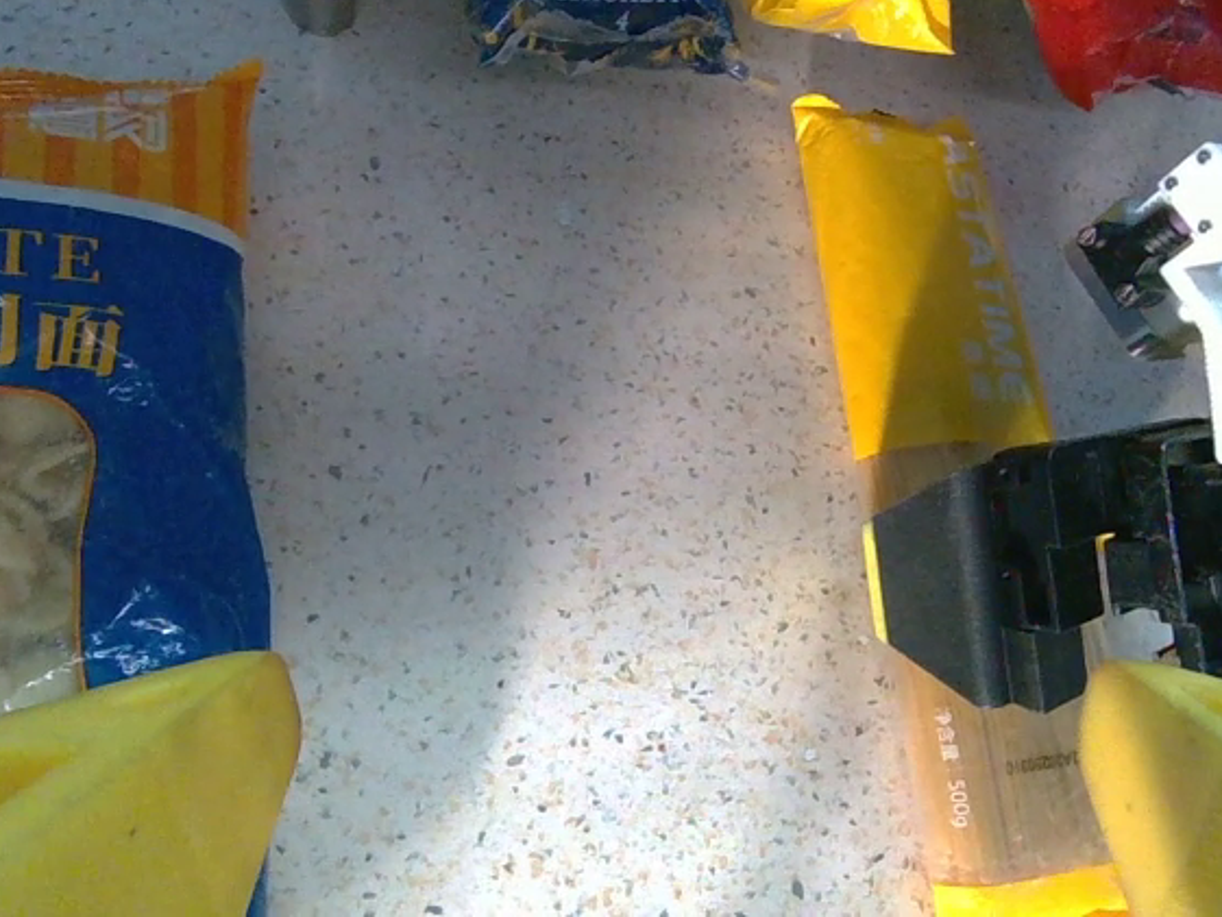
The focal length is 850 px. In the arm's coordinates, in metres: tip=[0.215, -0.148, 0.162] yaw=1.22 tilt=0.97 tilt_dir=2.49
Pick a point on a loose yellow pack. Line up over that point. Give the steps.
Loose yellow pack: pixel (915, 286)
Going straight down, the gripper lands at: (458, 746)
Error right in the picture ≈ 0.138 m
Error up in the picture ≈ 0.154 m
Picture right, in the arm's axes = (cos(yaw), sin(yaw)) = (cos(1.22), sin(1.22)) = (0.344, 0.939)
Picture up, in the arm's axes = (-sin(yaw), cos(yaw)) = (-0.939, 0.344)
Move = error right * picture right + error up * picture up = 0.138 * (0.344, 0.939) + 0.154 * (-0.939, 0.344) = (-0.097, 0.183) m
Target = tip + move = (0.215, -0.148) + (-0.097, 0.183) = (0.118, 0.035) m
Distance to move = sqrt((-0.097)^2 + 0.183^2) = 0.207 m
Lined up to begin with (within 0.02 m)? 0.207 >= 0.02, so no
